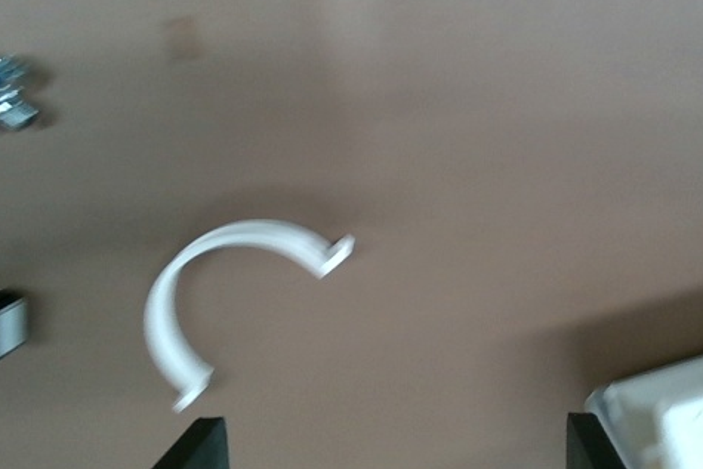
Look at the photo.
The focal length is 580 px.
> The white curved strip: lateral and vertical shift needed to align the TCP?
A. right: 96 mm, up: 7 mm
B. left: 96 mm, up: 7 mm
B. left: 96 mm, up: 7 mm
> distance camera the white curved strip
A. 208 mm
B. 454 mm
B. 454 mm
